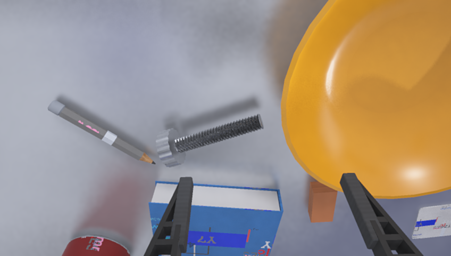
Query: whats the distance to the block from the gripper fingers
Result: 123mm
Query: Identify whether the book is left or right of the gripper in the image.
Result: left
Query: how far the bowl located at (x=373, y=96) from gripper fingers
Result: 106mm
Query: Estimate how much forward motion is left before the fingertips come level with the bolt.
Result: 53mm
